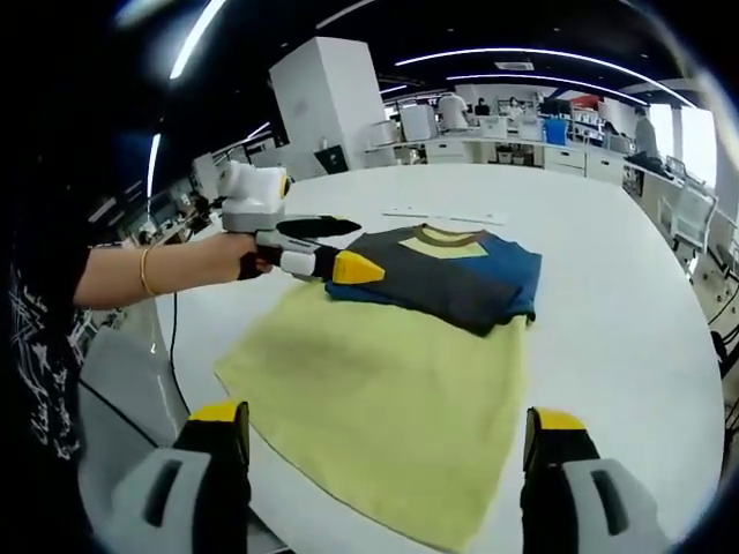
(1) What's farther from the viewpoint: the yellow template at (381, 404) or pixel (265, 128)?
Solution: Pixel (265, 128)
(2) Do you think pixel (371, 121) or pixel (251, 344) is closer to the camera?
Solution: Pixel (251, 344)
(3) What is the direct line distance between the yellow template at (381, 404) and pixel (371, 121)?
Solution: 3.42 metres
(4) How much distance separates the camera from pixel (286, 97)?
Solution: 2.27 metres
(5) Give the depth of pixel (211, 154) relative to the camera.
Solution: 4.29 metres
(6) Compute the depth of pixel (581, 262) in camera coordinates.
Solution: 0.29 metres
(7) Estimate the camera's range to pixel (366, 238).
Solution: 0.49 metres
